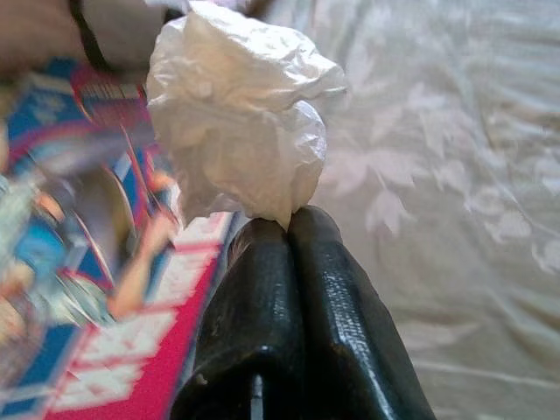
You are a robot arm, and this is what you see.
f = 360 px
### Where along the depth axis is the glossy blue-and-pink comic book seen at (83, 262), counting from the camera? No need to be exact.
Somewhere near 179 mm.

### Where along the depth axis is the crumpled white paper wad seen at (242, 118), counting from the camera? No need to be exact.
Somewhere near 89 mm.

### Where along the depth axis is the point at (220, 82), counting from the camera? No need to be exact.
Somewhere near 88 mm.

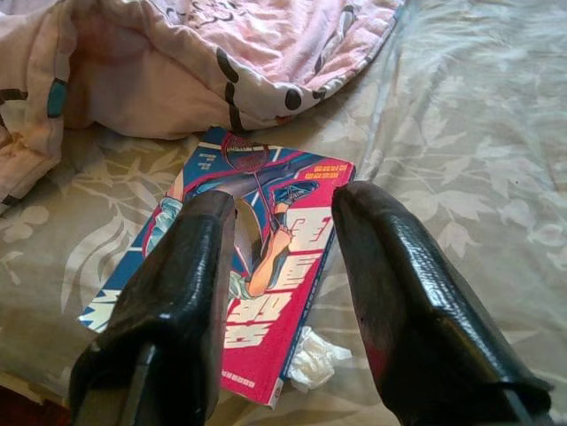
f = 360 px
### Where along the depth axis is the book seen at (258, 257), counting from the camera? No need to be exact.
Somewhere near 268 mm.

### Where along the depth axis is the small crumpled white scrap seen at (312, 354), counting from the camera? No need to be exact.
Somewhere near 229 mm.

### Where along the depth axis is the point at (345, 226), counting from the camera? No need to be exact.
Somewhere near 95 mm.

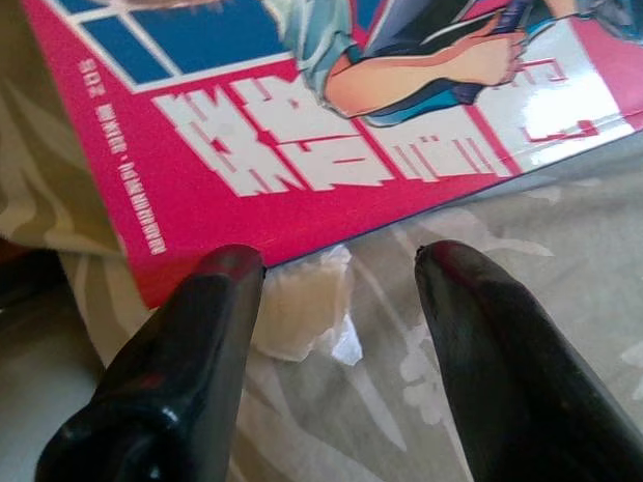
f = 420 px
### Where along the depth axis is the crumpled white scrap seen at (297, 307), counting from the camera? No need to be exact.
Somewhere near 118 mm.

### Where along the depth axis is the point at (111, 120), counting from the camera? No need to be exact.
Somewhere near 104 mm.

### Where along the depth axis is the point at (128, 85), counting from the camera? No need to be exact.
Somewhere near 104 mm.

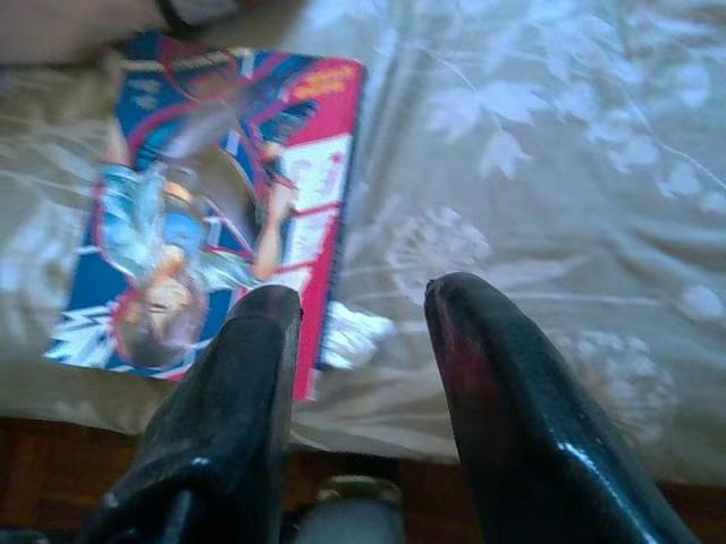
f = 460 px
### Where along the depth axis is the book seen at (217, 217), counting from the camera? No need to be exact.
Somewhere near 268 mm.

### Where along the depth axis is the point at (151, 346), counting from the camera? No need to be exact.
Somewhere near 256 mm.

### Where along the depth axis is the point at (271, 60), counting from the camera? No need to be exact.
Somewhere near 287 mm.

